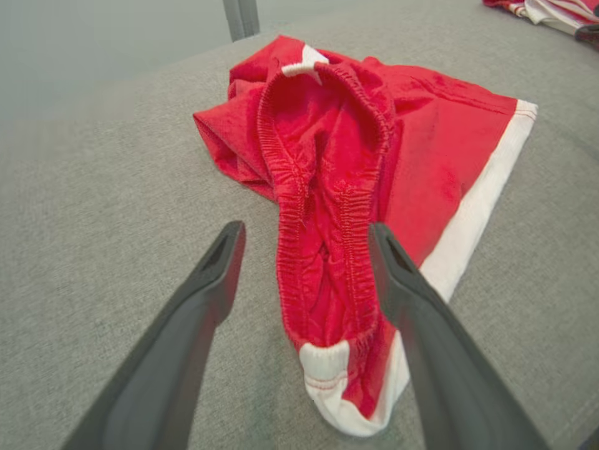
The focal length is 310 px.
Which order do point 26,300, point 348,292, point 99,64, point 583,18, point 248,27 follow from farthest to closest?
point 248,27
point 99,64
point 583,18
point 26,300
point 348,292

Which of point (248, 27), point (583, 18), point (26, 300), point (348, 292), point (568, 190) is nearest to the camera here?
point (348, 292)

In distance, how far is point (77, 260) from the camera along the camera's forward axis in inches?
7.74

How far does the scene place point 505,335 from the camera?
17.0 cm

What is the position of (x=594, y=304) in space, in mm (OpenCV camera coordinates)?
(178, 48, 180)

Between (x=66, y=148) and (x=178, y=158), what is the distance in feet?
0.384

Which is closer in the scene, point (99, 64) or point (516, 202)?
point (516, 202)

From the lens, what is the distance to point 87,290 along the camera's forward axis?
18.5cm

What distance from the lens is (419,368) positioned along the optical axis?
6.9cm

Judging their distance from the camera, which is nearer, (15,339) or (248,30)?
(15,339)

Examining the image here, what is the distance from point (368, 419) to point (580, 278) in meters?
0.163

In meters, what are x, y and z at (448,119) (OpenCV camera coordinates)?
(0.118, -0.084, 0.239)

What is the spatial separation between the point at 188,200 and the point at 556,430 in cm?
25.2

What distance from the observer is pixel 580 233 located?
0.199 m

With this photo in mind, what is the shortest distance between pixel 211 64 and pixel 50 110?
18.1 cm

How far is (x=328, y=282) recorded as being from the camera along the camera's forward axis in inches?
6.85

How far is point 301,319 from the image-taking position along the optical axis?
15.1 centimetres

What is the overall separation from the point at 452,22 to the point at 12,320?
0.507m

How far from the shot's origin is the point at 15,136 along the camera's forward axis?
28.7 centimetres

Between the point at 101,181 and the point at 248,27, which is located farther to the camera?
the point at 248,27

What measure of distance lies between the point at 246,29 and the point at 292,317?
2.341 feet

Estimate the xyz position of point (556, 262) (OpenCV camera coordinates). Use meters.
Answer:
(0.161, 0.024, 0.189)

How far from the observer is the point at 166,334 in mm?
66
